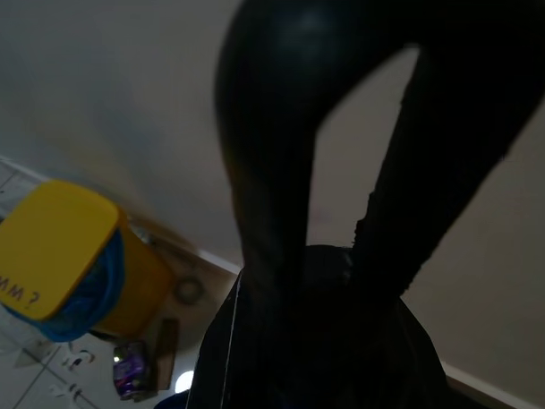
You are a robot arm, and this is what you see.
Checking: how far is the point at 156,327 from my camera right now in mm? Use a full sentence.
=> From the look of it, the point at 156,327 is 798 mm from the camera.
depth of the point at 415,342
Use mm. Use a full sentence.
=> Looking through the camera, the point at 415,342 is about 71 mm away.
From the camera, how far is the point at 12,330 in mm? Use a full sentence.
=> The point at 12,330 is at a depth of 847 mm.
